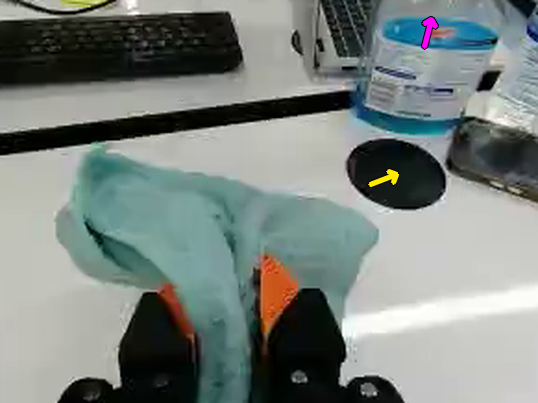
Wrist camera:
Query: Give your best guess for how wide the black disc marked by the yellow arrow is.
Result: Roughly 9.0 centimeters
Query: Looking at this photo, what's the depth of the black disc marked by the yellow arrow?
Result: Roughly 41.3 centimeters
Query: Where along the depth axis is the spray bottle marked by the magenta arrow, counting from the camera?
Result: Roughly 36.0 centimeters
